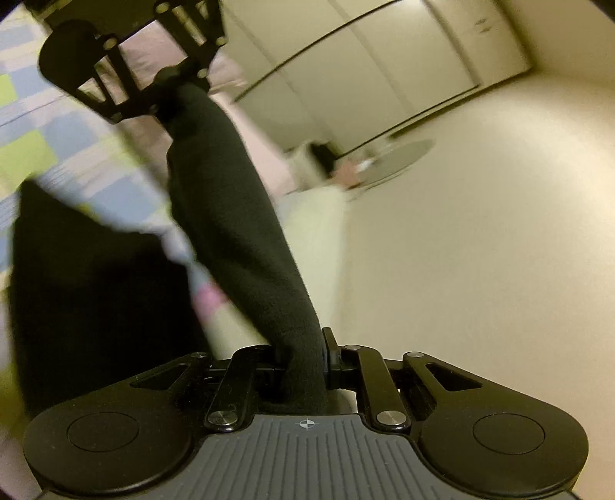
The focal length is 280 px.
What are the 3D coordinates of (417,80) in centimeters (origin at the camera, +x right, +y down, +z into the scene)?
(80.9, -134.9, 159.4)

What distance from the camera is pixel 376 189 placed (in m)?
1.368

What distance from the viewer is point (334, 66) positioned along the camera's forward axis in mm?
1622

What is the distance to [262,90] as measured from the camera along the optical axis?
177.8 centimetres

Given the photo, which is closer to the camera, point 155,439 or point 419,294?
point 155,439

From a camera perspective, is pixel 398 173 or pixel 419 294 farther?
pixel 398 173

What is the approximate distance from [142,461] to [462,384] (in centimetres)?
8.3

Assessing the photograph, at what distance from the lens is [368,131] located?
1876 millimetres

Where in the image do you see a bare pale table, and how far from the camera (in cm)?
(480,250), 66.4 cm

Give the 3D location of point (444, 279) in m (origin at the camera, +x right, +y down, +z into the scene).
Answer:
(0.363, 0.023, 0.682)

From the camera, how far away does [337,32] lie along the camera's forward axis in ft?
4.842

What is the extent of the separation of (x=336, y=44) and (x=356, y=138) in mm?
732

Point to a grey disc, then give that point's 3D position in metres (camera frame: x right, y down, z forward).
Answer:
(399, 157), at (0.549, -0.643, 1.488)

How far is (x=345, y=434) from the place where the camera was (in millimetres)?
54

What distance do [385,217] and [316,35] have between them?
4.889ft

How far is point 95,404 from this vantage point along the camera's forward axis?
52 mm

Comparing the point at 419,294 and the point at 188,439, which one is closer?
the point at 188,439

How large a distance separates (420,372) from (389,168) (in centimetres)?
156.2

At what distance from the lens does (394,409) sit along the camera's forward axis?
6.1cm
